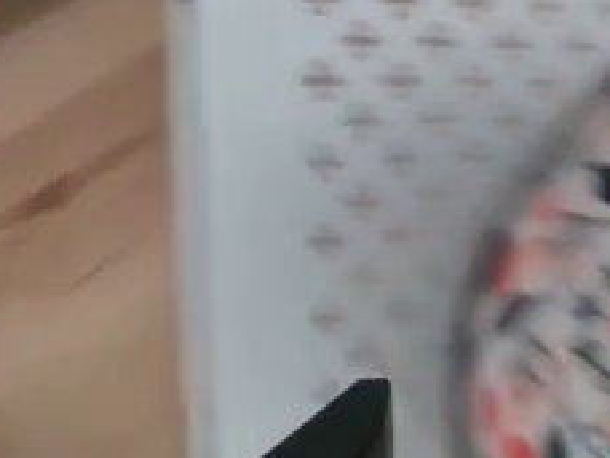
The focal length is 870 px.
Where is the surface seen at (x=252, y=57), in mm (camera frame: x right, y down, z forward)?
(-9, -32, 168)

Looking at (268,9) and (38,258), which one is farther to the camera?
(38,258)

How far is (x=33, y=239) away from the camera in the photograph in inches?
11.61

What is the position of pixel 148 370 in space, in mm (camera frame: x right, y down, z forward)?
(-52, 49, 306)

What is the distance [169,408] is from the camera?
30.8 cm

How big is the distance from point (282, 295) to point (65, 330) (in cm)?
14.8

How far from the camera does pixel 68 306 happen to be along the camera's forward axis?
0.299 metres

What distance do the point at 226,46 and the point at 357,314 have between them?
0.058m

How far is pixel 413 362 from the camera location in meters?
0.180

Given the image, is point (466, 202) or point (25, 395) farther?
point (25, 395)

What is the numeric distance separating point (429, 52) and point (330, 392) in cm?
7.1

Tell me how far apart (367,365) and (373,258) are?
0.88 inches

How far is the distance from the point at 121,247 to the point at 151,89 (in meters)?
0.053

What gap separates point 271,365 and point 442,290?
0.126 feet

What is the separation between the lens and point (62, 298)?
29.9 centimetres

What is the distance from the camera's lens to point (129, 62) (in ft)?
0.966

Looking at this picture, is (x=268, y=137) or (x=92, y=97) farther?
(x=92, y=97)

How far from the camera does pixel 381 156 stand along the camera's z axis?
0.572 ft

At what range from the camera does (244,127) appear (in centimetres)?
16.9

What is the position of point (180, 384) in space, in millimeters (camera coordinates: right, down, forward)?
(-42, 54, 308)

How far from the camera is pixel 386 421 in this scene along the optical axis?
92 mm
